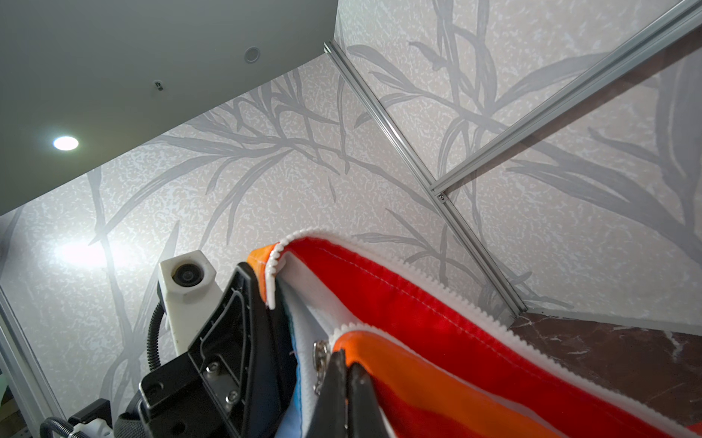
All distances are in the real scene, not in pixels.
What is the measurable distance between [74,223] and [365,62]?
0.853m

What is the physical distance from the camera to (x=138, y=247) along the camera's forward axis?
61.3cm

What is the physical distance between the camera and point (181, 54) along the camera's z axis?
1.093 m

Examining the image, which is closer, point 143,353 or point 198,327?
point 198,327

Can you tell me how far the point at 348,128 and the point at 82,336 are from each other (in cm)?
82.1

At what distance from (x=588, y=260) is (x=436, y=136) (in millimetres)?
402

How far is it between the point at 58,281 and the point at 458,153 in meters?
0.994

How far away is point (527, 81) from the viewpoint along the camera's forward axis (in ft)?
1.435

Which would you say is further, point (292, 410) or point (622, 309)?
point (622, 309)

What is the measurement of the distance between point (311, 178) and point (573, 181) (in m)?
0.576

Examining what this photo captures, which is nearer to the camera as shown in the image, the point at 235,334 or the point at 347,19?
the point at 235,334

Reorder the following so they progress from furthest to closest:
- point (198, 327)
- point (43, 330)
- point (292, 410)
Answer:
point (43, 330)
point (198, 327)
point (292, 410)

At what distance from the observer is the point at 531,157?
499 mm

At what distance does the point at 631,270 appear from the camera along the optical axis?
45.8 cm

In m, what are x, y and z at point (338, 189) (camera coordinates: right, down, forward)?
(-0.039, -0.080, 0.736)

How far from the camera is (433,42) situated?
53.7cm

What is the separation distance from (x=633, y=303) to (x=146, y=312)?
1.019 metres

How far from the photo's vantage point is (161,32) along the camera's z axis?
981 millimetres

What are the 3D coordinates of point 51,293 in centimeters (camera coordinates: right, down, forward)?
(-69.2, 16.0, 56.1)

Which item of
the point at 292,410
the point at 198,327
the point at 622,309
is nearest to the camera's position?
the point at 292,410

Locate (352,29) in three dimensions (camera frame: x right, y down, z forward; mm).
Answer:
(2, -502, 716)

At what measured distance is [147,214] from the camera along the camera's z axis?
63.2 centimetres

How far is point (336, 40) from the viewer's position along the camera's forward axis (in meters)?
0.799
